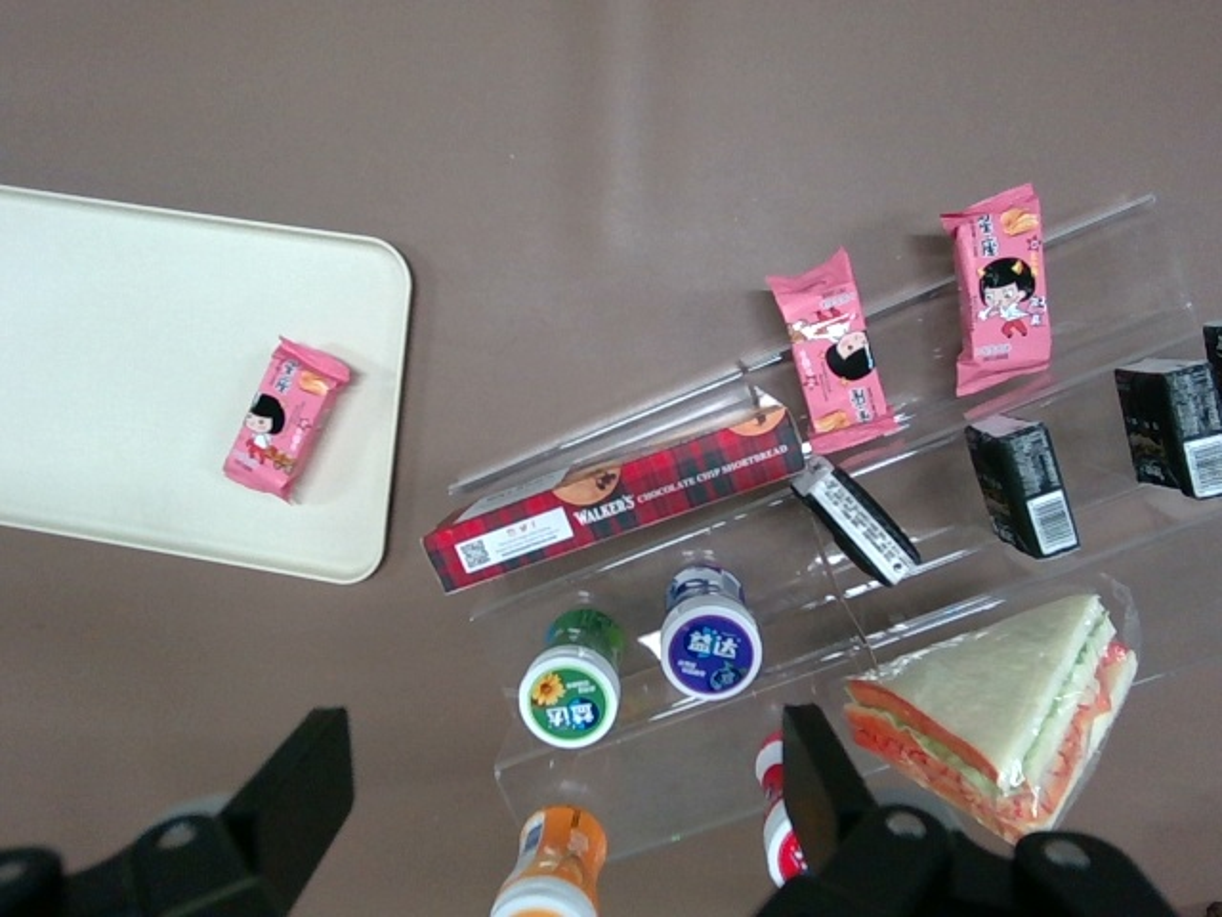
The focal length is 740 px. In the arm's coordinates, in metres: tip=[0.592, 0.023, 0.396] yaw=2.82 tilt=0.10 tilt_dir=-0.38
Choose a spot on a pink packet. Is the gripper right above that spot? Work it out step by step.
Pink packet: at (999, 234)
Spot straight below the gripper: (653, 488)
Gap right in the picture ≈ 0.213 m
Gap up in the picture ≈ 0.151 m
Picture right, in the arm's axes = (cos(yaw), sin(yaw)) = (cos(2.82), sin(2.82)) = (-0.949, 0.316)
Picture up, in the arm's axes = (-sin(yaw), cos(yaw)) = (-0.316, -0.949)
Move = gap right × picture right + gap up × picture up = 0.213 × (-0.949, 0.316) + 0.151 × (-0.316, -0.949) = (-0.250, -0.076) m
Goal = tip + move = (0.592, 0.023) + (-0.250, -0.076) = (0.342, -0.053) m
Distance to move = √((-0.250)² + (-0.076)²) = 0.261 m
Lined up (within 0.02 m)? 0.261 ≥ 0.02, so no
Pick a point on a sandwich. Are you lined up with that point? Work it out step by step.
Sandwich: at (995, 715)
Spot straight below the gripper: (653, 488)
Gap right in the picture ≈ 0.159 m
Gap up in the picture ≈ -0.086 m
Picture right, in the arm's axes = (cos(yaw), sin(yaw)) = (cos(2.82), sin(2.82)) = (-0.949, 0.316)
Picture up, in the arm's axes = (-sin(yaw), cos(yaw)) = (-0.316, -0.949)
Move = gap right × picture right + gap up × picture up = 0.159 × (-0.949, 0.316) + (-0.086) × (-0.316, -0.949) = (-0.124, 0.132) m
Goal = tip + move = (0.592, 0.023) + (-0.124, 0.132) = (0.468, 0.155) m
Distance to move = √((-0.124)² + 0.132²) = 0.181 m
Lined up (within 0.02 m)? 0.181 ≥ 0.02, so no
